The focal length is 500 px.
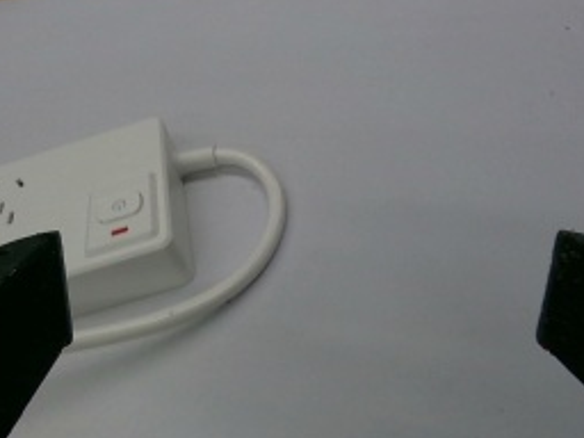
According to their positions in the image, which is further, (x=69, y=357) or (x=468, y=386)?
(x=69, y=357)

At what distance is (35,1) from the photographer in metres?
0.456

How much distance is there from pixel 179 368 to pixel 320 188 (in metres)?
0.095

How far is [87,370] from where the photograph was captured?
17.6 cm

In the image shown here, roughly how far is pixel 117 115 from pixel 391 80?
0.158m

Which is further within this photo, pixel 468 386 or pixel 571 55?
pixel 571 55

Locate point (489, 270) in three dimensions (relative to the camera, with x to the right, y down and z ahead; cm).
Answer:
(6.8, 1.8, 17.6)

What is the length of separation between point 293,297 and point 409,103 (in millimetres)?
119

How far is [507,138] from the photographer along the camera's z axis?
0.711 feet

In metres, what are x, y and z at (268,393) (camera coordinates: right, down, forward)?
(-0.008, 0.056, 0.159)

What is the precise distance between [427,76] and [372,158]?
6.6 centimetres

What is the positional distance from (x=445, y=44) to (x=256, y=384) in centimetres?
20.7

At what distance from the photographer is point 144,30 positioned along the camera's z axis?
1.177ft

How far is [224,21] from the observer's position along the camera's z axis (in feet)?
1.122

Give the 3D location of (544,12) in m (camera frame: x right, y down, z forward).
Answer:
(0.135, -0.111, 0.275)

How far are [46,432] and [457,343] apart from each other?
139mm

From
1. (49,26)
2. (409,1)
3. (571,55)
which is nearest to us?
(571,55)

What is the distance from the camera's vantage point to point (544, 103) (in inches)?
8.94

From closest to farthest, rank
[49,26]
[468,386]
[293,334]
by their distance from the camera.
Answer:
[468,386] → [293,334] → [49,26]

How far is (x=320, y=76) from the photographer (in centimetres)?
27.5

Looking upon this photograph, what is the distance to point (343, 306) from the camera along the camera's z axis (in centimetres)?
17.6

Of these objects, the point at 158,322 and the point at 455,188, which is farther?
the point at 455,188

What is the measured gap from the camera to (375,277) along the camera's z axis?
182mm
